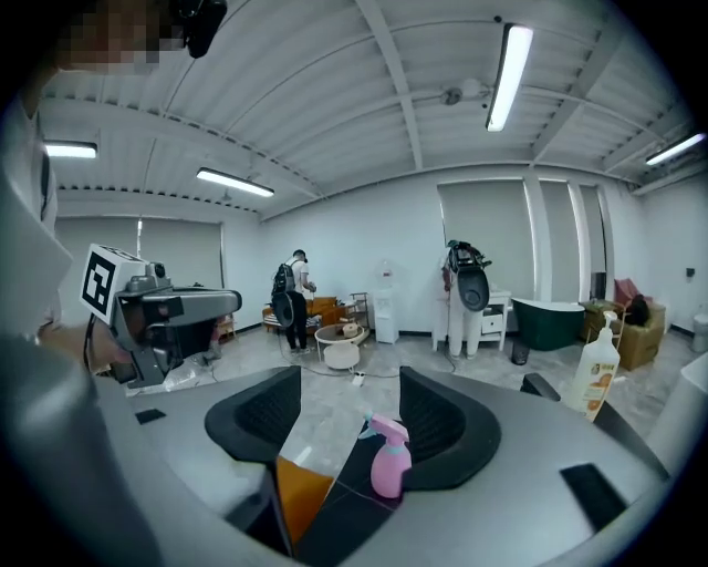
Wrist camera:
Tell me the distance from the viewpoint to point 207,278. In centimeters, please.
281.9

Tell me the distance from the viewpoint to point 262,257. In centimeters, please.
376.8

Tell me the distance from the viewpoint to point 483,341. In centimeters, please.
201.1

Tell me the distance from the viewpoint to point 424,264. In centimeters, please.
248.8

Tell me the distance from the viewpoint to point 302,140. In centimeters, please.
160.5

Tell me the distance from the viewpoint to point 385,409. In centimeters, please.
118.8

